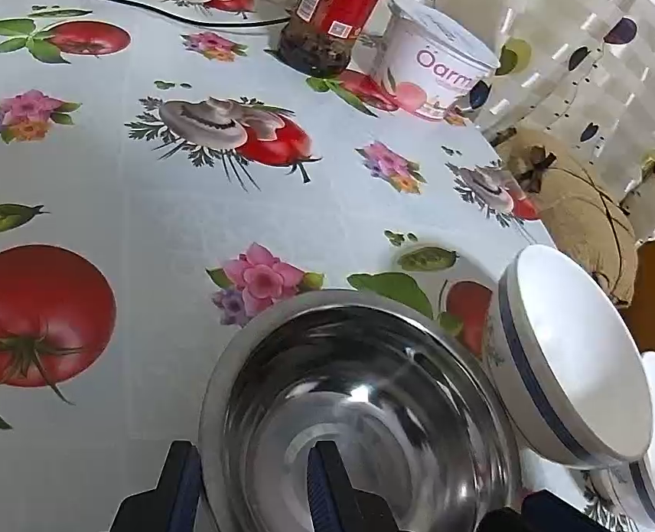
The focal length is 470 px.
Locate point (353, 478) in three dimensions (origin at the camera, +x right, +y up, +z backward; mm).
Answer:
(12, -82, -172)

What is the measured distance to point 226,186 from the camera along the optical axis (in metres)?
0.249

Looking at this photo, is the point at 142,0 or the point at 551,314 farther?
the point at 142,0

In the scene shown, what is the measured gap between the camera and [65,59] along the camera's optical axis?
0.886 feet

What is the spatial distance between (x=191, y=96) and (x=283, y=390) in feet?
0.704

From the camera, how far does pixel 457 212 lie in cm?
34.2

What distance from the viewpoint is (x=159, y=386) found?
0.164 meters

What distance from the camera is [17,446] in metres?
0.125

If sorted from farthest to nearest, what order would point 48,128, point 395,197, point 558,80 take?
1. point 558,80
2. point 395,197
3. point 48,128

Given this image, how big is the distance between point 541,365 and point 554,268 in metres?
0.081

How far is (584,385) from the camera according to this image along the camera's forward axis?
227 mm

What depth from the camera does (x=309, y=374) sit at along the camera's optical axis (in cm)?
17.8

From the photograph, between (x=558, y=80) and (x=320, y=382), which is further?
(x=558, y=80)

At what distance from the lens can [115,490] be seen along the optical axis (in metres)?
0.133

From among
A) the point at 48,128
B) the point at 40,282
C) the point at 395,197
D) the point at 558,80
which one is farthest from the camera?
the point at 558,80

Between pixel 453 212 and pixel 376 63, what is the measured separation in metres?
0.179

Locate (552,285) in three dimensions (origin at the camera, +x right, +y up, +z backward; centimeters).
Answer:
(11.6, -0.6, -22.4)

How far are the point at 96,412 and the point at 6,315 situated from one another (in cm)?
5.5

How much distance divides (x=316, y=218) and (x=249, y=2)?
1.063 ft

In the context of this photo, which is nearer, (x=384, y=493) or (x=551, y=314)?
(x=384, y=493)

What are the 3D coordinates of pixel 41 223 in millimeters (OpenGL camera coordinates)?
(-126, 23, -184)

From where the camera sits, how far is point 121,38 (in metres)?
0.313

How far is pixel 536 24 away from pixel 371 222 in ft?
1.501
